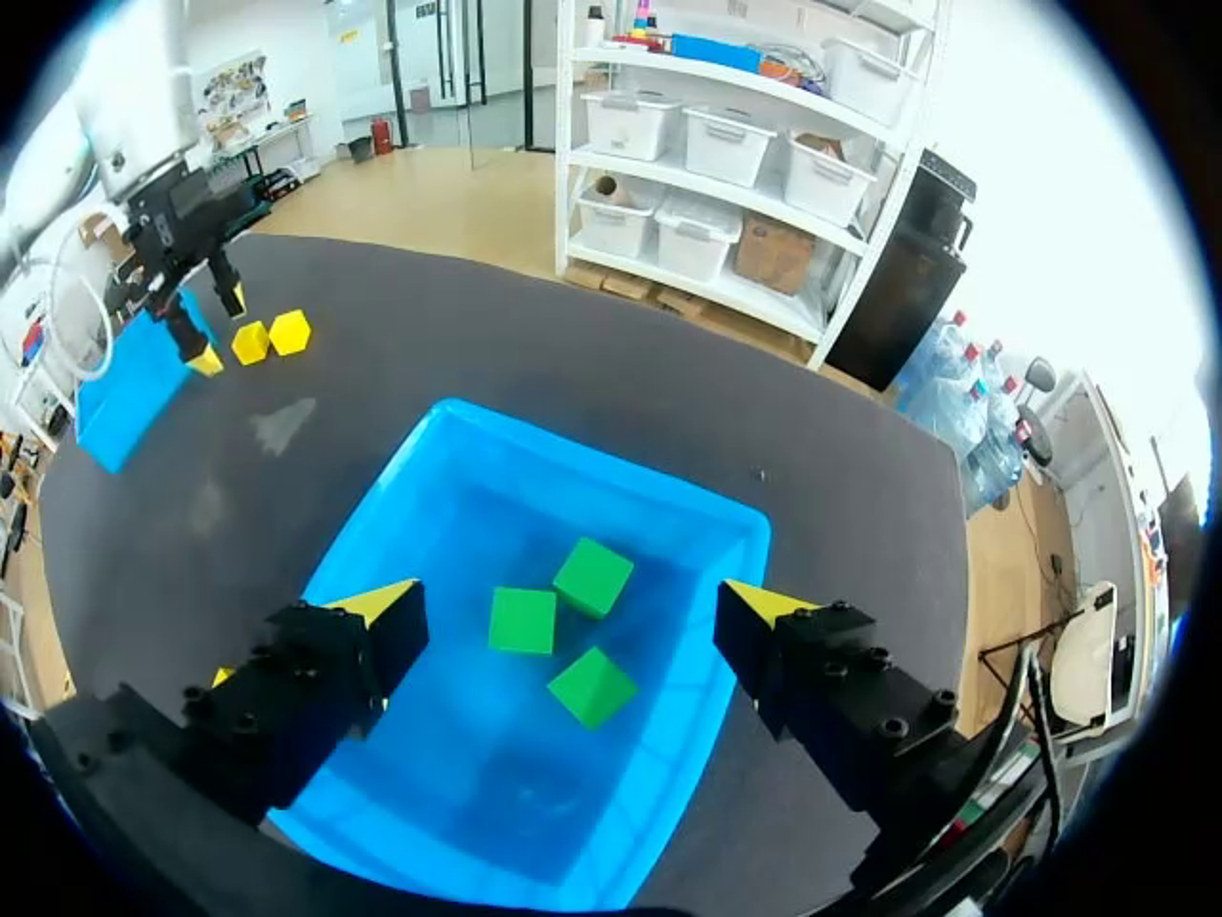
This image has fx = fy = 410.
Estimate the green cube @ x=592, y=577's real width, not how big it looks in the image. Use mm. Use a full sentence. From the image, the width of the green cube @ x=592, y=577 is estimated at 29 millimetres.
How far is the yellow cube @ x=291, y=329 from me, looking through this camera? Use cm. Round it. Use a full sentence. From the lens, the yellow cube @ x=291, y=329 is about 30 centimetres away.
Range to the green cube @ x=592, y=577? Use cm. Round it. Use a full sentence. The green cube @ x=592, y=577 lies at roughly 18 centimetres from the camera.
